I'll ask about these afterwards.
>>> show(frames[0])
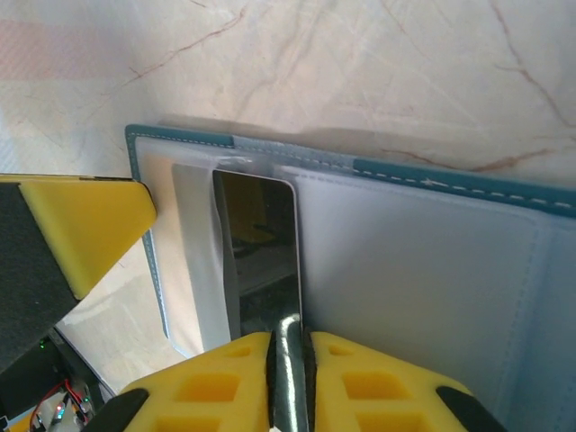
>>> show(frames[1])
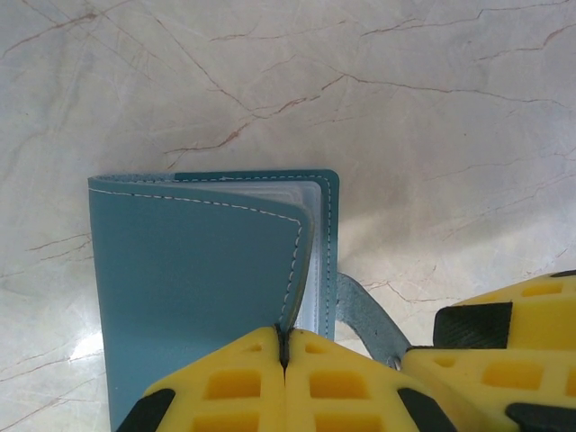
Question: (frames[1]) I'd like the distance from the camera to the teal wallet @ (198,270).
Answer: 0.108 m

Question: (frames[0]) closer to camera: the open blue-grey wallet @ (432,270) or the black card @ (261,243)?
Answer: the open blue-grey wallet

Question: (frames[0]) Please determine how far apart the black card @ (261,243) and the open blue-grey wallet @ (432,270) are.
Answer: 0.048 m

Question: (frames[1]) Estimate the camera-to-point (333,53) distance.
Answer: 0.124 m

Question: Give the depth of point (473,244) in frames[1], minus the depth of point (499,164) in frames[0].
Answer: 0.096 m

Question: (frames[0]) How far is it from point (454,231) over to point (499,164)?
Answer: 0.015 m

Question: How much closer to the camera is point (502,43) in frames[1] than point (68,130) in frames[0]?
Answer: 0.059 m

